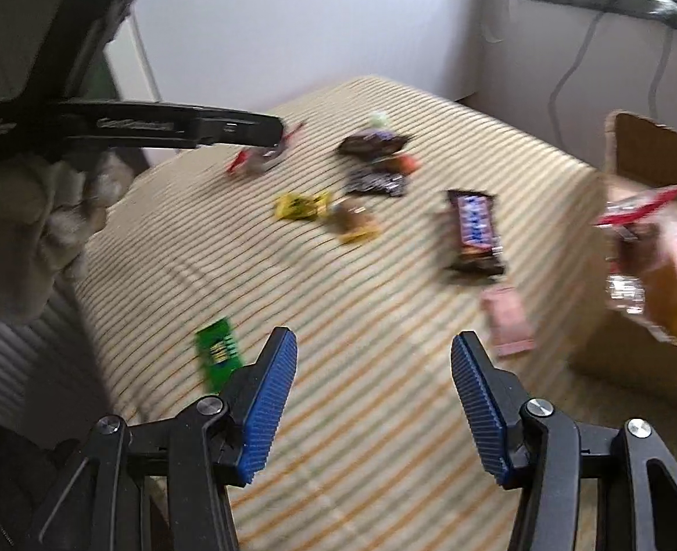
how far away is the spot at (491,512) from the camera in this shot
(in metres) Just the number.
0.131

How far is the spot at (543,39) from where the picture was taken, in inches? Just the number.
17.8

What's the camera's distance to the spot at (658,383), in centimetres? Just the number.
12.8

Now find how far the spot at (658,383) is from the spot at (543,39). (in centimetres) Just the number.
60.4

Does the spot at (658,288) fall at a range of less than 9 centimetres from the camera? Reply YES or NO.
NO.

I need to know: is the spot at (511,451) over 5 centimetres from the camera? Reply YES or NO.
YES.

